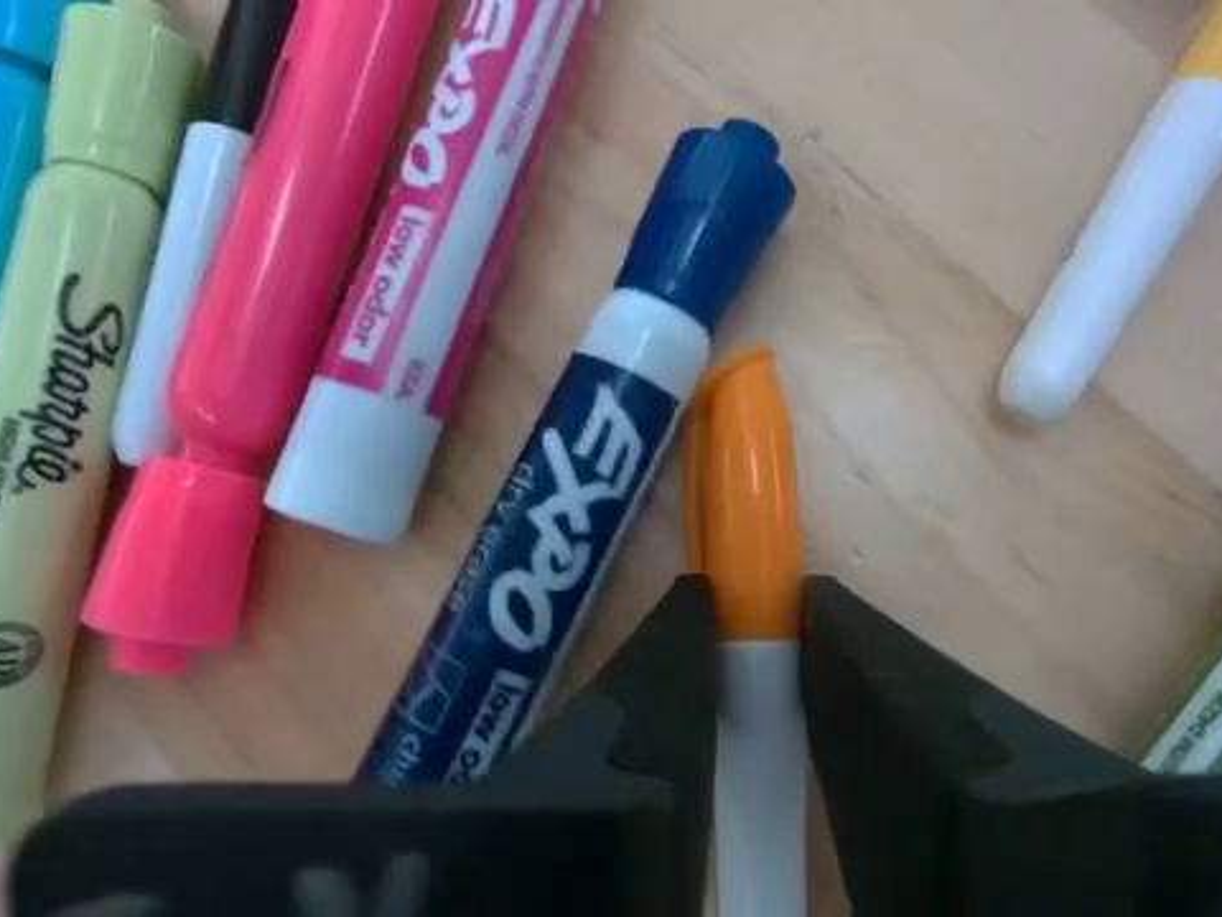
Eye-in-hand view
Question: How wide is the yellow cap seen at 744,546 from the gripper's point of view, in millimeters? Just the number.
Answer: 15

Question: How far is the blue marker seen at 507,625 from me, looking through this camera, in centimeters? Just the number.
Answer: 10.0

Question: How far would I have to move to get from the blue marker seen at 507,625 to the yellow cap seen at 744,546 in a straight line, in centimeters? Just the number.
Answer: 3.0

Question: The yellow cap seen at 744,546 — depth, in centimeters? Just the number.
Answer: 10.4

